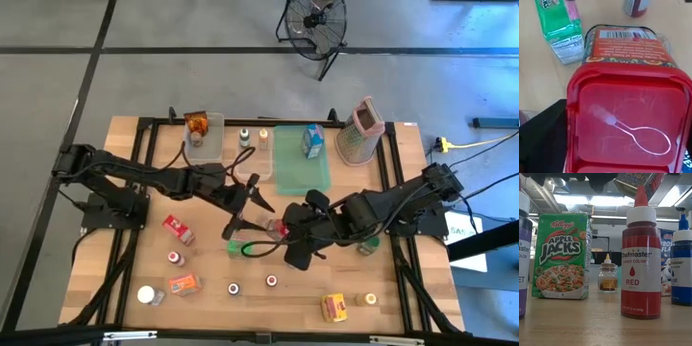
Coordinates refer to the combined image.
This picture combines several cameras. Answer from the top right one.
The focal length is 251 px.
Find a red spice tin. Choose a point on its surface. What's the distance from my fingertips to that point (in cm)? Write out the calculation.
Where the fingertips would meet: at (629, 110), depth ≈ 10.9 cm
Red spice tin: at (628, 123), depth ≈ 9.1 cm
Ahead = object depth − fingertip depth = 9.1 − 10.9 = -1.8 cm
Right of the fingertips ≈ -0.2 cm
Down from the fingertips ≈ 0.1 cm
Total distance = √(ahead² + right² + down²) = √((-1.8)² + (-0.2)² + 0.1²) = 1.8 cm
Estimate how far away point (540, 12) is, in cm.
24.7
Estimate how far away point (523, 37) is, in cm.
37.3
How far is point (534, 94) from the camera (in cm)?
35.4
